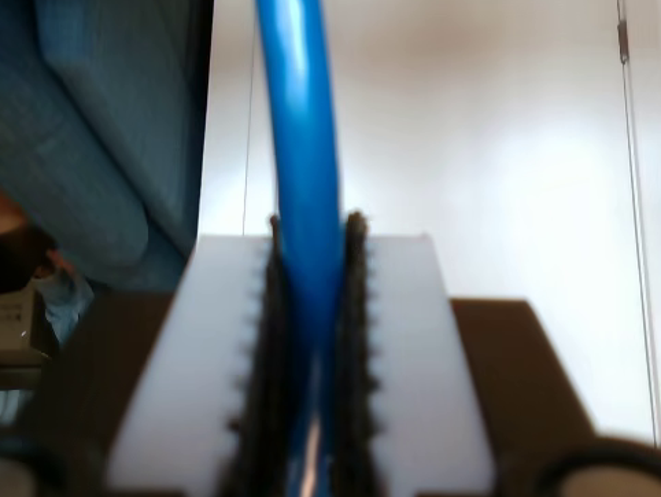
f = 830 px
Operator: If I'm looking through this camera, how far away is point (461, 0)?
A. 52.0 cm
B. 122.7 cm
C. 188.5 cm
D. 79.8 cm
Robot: C.
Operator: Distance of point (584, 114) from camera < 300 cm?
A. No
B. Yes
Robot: B.
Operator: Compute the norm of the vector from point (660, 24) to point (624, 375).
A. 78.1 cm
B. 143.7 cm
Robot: A.
